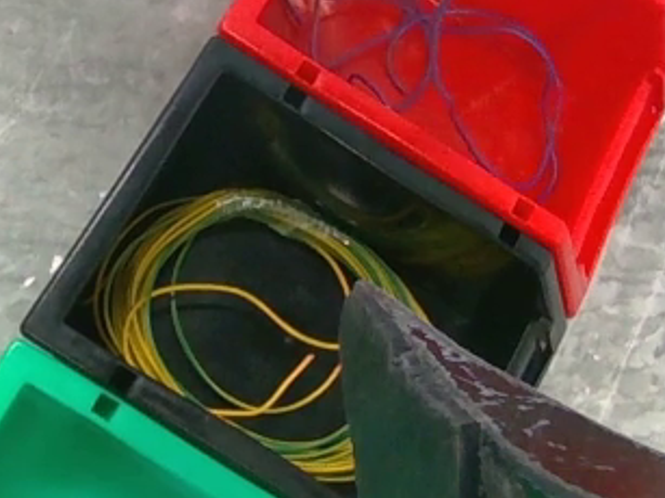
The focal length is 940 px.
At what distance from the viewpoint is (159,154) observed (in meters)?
0.300

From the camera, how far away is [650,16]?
1.265 ft

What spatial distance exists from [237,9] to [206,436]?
5.61 inches

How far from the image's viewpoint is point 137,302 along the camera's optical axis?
34.8 cm

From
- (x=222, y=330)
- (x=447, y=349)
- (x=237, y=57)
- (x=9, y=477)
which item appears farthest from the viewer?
(x=222, y=330)

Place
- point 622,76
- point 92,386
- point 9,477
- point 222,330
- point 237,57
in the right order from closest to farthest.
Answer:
point 92,386 → point 237,57 → point 9,477 → point 222,330 → point 622,76

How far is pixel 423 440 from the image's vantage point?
0.342 ft

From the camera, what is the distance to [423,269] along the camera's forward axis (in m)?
0.391

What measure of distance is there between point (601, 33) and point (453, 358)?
0.326 meters

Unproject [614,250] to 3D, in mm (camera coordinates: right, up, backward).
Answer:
(123, 0, -444)

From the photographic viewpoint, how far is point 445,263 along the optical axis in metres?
0.379

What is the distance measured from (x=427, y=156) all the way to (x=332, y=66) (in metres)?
0.100

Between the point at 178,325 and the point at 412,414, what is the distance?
0.878 feet

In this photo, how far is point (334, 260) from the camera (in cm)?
38.9

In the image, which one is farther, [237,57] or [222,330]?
[222,330]

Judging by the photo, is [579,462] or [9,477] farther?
[9,477]

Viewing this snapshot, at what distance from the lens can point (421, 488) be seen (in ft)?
0.344

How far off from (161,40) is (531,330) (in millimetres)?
190

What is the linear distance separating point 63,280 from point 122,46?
0.140 metres

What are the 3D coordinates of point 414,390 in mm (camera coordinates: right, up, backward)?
(8, -15, -106)

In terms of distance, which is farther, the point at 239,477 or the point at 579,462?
the point at 239,477

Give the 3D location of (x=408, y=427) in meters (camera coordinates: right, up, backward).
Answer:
(0.008, -0.020, -0.110)

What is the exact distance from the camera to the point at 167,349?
0.363m
